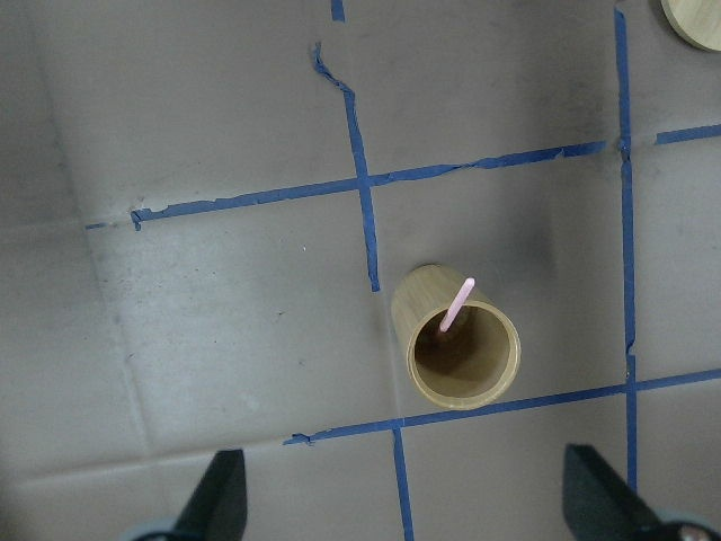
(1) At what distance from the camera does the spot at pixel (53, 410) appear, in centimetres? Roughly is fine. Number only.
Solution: 50
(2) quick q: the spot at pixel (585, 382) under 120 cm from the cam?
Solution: yes
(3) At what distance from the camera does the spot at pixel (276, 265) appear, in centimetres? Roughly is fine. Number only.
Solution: 47
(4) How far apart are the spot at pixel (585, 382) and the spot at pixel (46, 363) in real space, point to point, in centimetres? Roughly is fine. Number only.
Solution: 52
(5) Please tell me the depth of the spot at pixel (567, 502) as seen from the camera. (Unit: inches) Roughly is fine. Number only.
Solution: 6
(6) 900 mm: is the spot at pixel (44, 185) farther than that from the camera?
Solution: no
